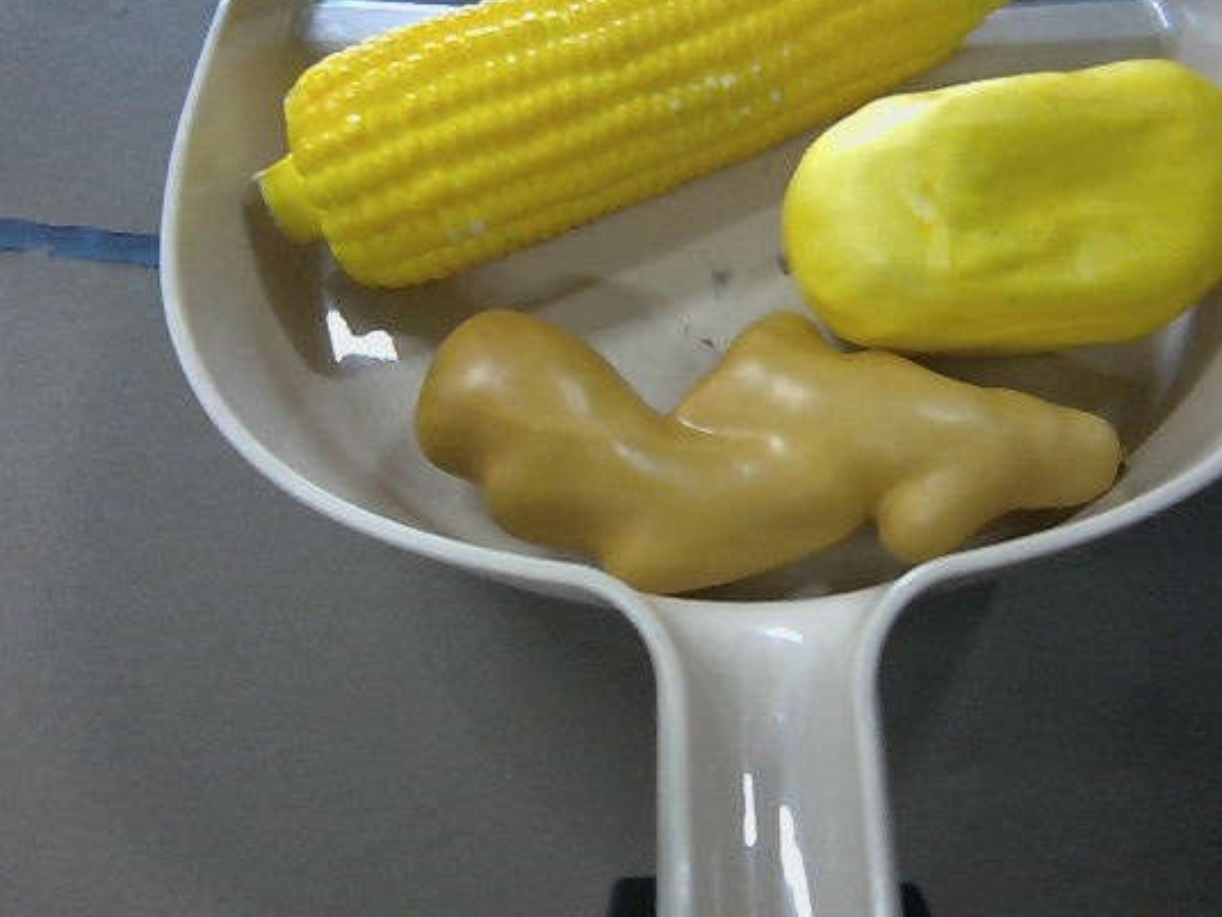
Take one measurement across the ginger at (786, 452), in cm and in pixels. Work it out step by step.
Actual size ≈ 12.6 cm
Endpoints: (424, 450), (1117, 455)
Size in pixels = √((1117 - 424)² + (455 - 450)²) = 693 px
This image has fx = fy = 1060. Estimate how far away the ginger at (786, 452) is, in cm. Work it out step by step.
Distance = focal length × actual size / size in pixels = 1060 × 12.6 / 693 = 19.3 cm
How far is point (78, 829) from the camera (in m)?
0.209
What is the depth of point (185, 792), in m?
0.215
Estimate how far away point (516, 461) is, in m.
0.185
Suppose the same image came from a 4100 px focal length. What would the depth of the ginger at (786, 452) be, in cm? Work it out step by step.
Distance = focal length × actual size / size in pixels = 4100 × 12.6 / 693 = 74.5 cm
